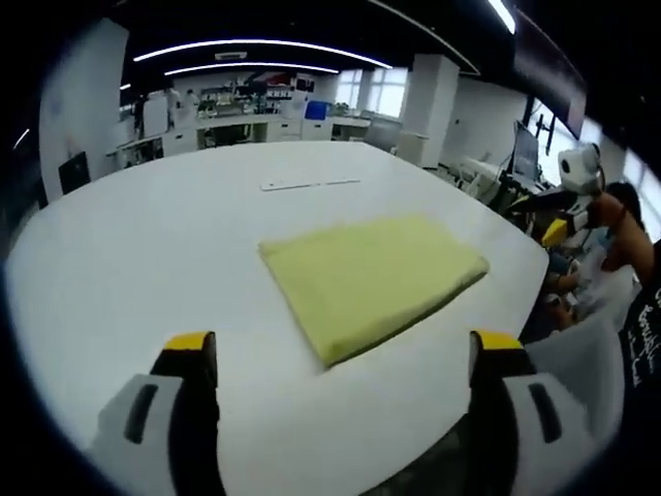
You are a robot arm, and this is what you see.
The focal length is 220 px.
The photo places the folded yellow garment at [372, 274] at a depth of 1.1 feet.
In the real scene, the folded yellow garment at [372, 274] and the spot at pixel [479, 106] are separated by 16.9 feet, point to point.
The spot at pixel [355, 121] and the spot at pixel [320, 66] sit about 14.0 feet from each other.
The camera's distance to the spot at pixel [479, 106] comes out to 10.8 feet.
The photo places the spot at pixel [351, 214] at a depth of 1.5 feet.
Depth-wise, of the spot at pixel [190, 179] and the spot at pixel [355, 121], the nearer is the spot at pixel [190, 179].
